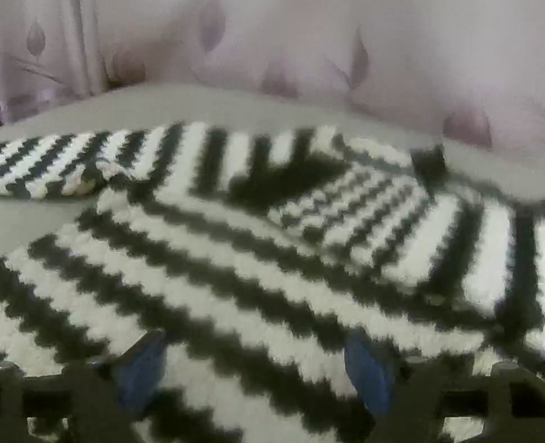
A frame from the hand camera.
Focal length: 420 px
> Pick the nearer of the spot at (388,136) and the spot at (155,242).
the spot at (155,242)
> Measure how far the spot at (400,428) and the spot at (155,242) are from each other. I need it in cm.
16.6 centimeters
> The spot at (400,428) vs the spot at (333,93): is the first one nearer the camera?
yes
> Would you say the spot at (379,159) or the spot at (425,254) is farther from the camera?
the spot at (379,159)
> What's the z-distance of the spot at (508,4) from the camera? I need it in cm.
32.2 centimeters
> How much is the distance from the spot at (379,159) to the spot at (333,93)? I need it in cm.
21.2 centimeters
